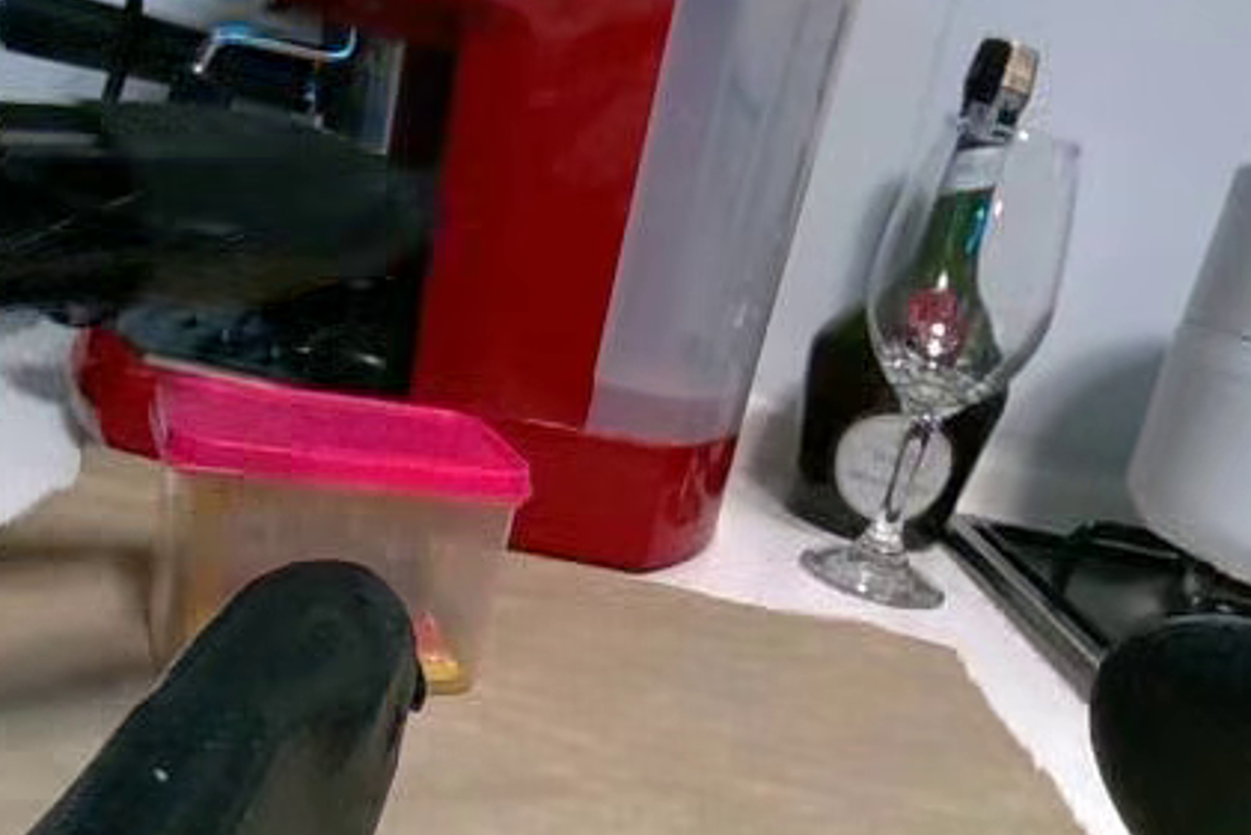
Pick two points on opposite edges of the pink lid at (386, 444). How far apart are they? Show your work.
Actual span ≈ 9.2 cm
Opposite edges: (156, 417), (522, 460)
Apparent span = √((522 − 156)² + (460 − 417)²) = 369 px
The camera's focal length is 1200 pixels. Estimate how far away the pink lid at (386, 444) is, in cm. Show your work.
Distance from the camera = focal length × actual span ÷ apparent span = 1200 × 9.2 ÷ 369 = 29.9 cm
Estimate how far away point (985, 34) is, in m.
0.65
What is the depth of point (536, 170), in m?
0.42
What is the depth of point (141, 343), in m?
0.46
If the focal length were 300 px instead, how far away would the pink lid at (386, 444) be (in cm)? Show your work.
Distance from the camera = focal length × actual span ÷ apparent span = 300 × 9.2 ÷ 369 = 7.5 cm
